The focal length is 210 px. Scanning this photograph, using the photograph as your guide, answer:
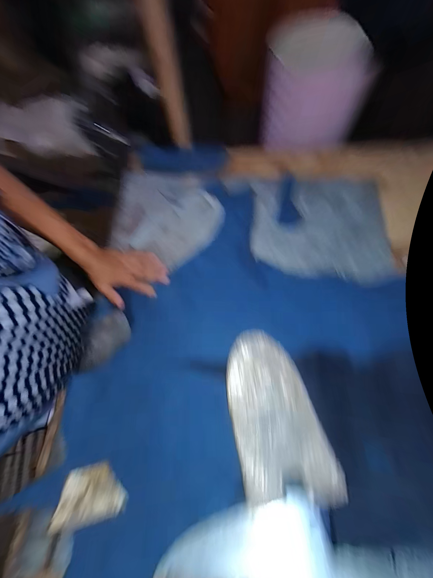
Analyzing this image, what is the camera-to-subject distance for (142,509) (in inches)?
13.19

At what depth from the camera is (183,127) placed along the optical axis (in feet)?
5.146

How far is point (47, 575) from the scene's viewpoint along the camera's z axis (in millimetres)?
304

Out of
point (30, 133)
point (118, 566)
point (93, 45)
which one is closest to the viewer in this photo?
point (118, 566)

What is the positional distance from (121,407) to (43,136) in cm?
171.4

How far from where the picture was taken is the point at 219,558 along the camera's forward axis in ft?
1.020

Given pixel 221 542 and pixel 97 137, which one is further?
pixel 97 137

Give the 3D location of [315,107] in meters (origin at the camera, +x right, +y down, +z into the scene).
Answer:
(0.287, -0.523, 0.609)

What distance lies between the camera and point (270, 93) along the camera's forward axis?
648mm

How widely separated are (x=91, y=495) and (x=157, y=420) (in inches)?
5.58

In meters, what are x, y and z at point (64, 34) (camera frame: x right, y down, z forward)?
(-0.756, -1.265, 1.051)

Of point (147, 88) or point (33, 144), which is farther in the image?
point (33, 144)

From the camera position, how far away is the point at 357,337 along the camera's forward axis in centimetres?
41.6

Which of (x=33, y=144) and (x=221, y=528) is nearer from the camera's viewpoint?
(x=221, y=528)

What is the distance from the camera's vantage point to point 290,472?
0.336 meters

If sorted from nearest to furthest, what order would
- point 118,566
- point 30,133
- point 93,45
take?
1. point 118,566
2. point 93,45
3. point 30,133

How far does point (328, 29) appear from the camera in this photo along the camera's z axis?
2.125 ft

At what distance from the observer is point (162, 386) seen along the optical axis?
489 mm

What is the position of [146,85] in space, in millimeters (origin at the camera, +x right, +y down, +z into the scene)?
(-363, -1061, 1098)

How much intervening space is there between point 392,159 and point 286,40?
1.906ft

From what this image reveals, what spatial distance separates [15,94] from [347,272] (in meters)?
1.954

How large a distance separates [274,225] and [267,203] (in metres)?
0.057

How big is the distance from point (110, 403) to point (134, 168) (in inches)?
22.63
